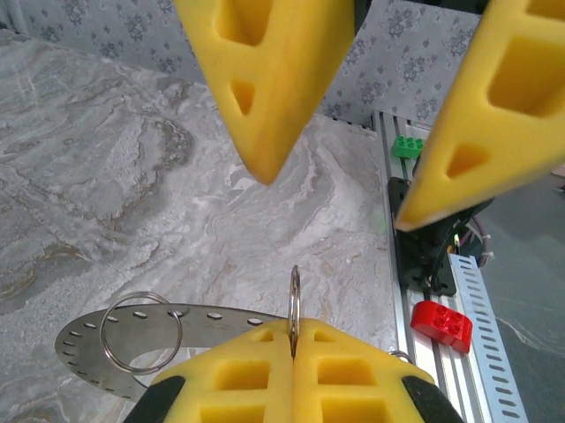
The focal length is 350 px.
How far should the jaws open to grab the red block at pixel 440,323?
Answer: roughly 3.8cm
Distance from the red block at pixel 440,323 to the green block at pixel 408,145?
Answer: roughly 33.2cm
